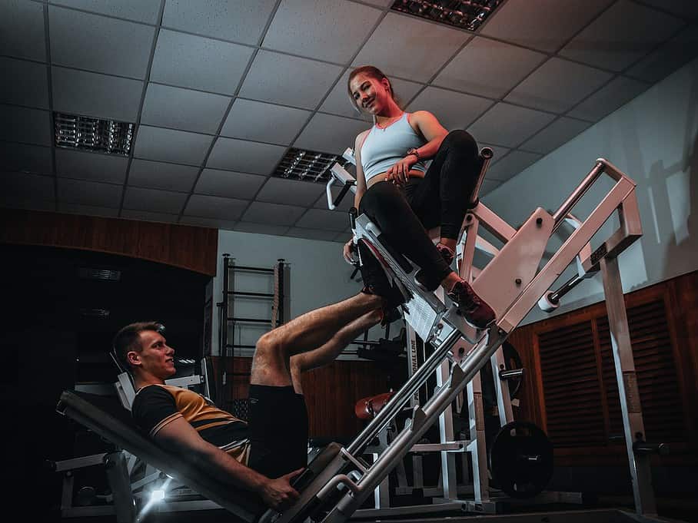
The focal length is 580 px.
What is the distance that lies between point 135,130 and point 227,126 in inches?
30.9

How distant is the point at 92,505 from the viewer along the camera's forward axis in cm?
470

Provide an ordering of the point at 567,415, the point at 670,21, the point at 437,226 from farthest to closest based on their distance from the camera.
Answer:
the point at 567,415 > the point at 670,21 > the point at 437,226

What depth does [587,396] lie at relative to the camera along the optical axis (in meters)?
4.87

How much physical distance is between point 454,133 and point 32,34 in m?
3.05

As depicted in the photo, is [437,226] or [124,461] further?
[437,226]

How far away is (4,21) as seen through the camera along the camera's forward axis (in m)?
3.73

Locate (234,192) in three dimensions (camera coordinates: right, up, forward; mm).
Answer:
(-1217, 734, 6144)

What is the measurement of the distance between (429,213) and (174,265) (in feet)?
15.5

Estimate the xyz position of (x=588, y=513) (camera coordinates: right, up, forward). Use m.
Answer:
(1.10, -1.16, 2.62)

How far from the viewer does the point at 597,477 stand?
184 inches

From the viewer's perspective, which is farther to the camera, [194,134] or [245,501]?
[194,134]

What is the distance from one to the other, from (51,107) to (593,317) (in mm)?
4775

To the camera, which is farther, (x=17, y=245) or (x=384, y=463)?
(x=17, y=245)

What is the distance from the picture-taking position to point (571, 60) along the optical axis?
170 inches

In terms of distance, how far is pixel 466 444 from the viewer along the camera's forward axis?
146 inches

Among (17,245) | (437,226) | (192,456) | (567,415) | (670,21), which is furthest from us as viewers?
(17,245)

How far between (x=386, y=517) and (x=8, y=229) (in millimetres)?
4967

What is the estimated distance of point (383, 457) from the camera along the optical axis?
2.15 m

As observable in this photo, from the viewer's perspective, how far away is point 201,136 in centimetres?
509

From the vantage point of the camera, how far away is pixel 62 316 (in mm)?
6343

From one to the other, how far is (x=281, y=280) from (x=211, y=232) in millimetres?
1050

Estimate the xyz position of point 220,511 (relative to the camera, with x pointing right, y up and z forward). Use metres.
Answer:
(-1.01, -1.97, 4.57)
